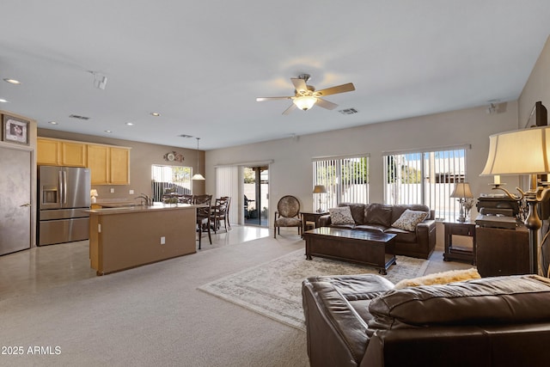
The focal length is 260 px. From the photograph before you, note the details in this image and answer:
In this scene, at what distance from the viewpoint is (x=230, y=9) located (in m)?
2.06

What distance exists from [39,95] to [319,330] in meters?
4.96

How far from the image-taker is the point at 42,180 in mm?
5520

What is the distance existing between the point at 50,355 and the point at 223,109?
383cm

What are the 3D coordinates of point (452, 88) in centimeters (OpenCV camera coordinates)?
(251, -135, 373)

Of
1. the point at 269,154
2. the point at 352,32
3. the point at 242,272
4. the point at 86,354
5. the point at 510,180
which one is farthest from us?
the point at 269,154

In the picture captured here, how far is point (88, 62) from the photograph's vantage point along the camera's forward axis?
289 cm

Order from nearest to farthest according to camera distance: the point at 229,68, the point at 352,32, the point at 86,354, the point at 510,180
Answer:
the point at 86,354
the point at 352,32
the point at 229,68
the point at 510,180

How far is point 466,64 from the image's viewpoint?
3.01 m

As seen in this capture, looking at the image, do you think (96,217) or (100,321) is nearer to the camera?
(100,321)

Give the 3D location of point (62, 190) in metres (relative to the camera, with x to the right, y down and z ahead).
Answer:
(-4.66, 0.15, 5.77)

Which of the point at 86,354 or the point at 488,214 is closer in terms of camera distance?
the point at 86,354

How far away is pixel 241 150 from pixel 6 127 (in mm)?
5262

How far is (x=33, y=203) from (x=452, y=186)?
8.18 m

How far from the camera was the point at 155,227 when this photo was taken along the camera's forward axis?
4254 mm

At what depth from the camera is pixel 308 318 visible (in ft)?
5.64

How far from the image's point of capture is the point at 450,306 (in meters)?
0.85

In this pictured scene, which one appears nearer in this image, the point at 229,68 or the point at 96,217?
the point at 229,68

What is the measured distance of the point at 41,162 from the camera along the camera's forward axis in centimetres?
578

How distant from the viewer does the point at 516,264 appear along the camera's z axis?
8.39 ft

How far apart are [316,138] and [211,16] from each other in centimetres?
486

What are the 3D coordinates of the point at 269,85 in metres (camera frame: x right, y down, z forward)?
(-0.08, -1.33, 3.57)

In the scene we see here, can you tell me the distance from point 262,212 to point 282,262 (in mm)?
5291
